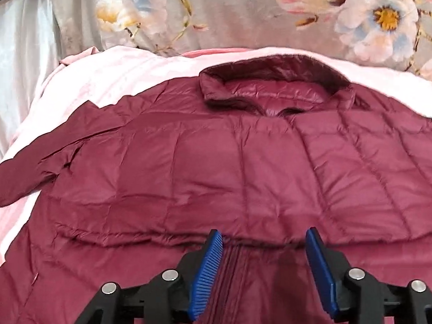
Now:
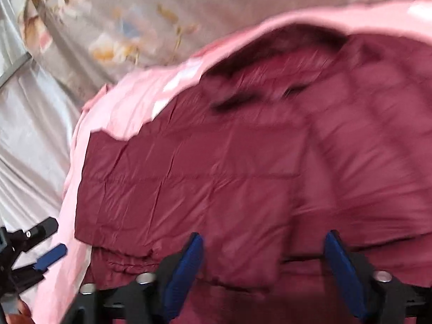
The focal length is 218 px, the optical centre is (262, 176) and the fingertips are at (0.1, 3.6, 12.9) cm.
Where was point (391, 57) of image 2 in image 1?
[379, 110]
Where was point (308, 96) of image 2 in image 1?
[304, 120]
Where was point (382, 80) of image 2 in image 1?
[370, 124]
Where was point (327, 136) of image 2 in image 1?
[320, 155]
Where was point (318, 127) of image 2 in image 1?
[312, 147]
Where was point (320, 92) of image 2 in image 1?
[316, 119]
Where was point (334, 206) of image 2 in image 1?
[319, 211]
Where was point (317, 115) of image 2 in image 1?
[312, 137]
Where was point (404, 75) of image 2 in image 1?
[388, 125]
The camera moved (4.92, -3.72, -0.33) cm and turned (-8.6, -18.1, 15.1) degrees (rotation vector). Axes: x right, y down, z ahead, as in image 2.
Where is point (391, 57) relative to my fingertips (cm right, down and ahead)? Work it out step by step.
Same point in image 1: (379, 110)
Lens distortion: too large to triangulate
Depth by eye ≈ 18.8 cm
Right of the camera ≈ 14.7 cm
Down from the camera ≈ -13.6 cm
Offset = (right, down, depth) − fingertips = (14.7, -13.6, 18.8) − (0.1, 3.6, 12.9) = (14.6, -17.2, 5.9) cm
If I closed now, would that point be between the fingertips? no
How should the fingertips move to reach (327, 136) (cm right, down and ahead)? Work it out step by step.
Same point in image 1: (320, 155)
Lens distortion: small
Corrected for the turn = (320, 155) rotated by (8.6, 18.1, -15.1) degrees = (392, 88)
Shift in x = 392 − 327 = 65 px
Pixels from centre = 392 − 262 = 130 px
Depth = (focal length × move right − pixels from centre × move ahead) ÷ shift = (218 × 4.92 − 130 × (-0.33)) ÷ 65 = (1072.56 − (-42.9)) ÷ 65 = 1115.46 ÷ 65 = 17.2 cm
Right of the camera ≈ 5.3 cm
Down from the camera ≈ -3.2 cm
Offset = (right, down, depth) − fingertips = (5.3, -3.2, 17.2) − (0.1, 3.6, 12.9) = (5.2, -6.8, 4.3) cm
If I closed now, would that point be between the fingertips? no
